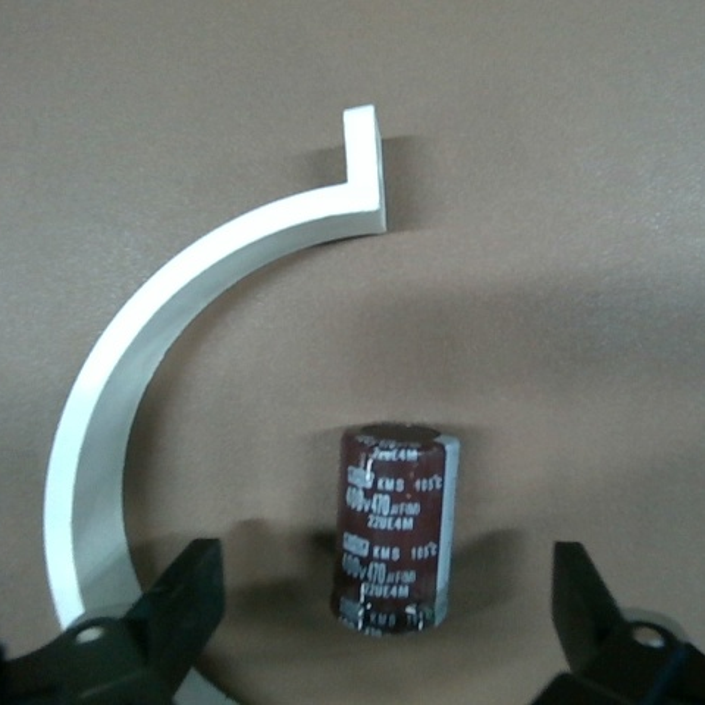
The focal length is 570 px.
the electrolytic capacitor located at 398,529_width - 1.1 inches.
the electrolytic capacitor located at 398,529 overall length - 2.0 inches.
estimated 3D distance, the white curved strip located at 138,367 to the electrolytic capacitor located at 398,529 - 3.0 inches.
camera depth of the white curved strip located at 138,367 - 5.6 inches.
